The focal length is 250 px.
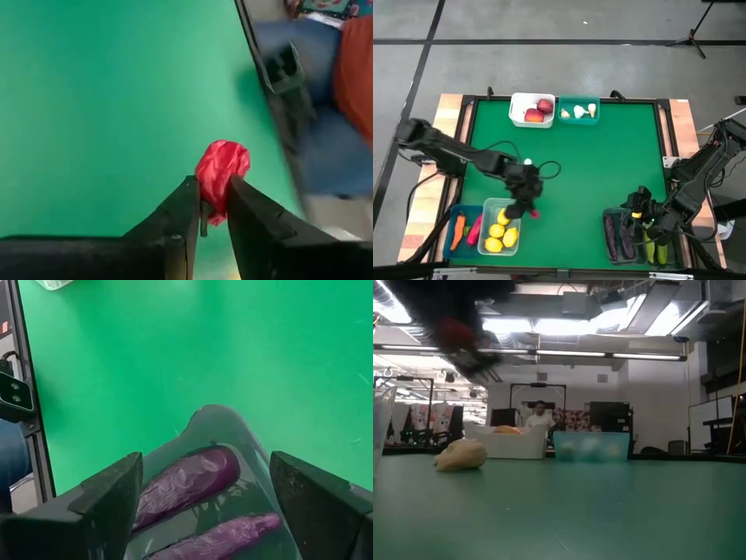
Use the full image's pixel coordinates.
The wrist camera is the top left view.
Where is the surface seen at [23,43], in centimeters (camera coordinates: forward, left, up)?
(19.5, 12.8, 7.6)

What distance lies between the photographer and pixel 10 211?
16.4 centimetres

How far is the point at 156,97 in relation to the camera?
9.49 inches

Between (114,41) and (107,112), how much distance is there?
0.071 metres

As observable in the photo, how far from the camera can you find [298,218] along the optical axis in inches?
2.66

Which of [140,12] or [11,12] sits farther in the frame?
[140,12]

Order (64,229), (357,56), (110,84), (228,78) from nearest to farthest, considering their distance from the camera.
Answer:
1. (64,229)
2. (110,84)
3. (228,78)
4. (357,56)

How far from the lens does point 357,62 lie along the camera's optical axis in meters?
0.573

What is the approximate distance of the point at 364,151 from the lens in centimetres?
60.1

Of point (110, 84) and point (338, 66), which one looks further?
point (338, 66)

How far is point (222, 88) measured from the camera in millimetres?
286

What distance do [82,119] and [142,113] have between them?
0.052m

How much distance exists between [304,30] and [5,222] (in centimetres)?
66.0

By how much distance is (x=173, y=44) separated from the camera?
0.268 m

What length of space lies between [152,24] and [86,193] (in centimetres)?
18.0

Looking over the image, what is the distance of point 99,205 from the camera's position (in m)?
0.192

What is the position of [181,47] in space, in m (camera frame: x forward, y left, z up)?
(0.272, 0.006, 0.099)

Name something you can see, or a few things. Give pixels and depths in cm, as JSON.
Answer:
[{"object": "red chilli", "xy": [222, 171], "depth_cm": 10.1}]
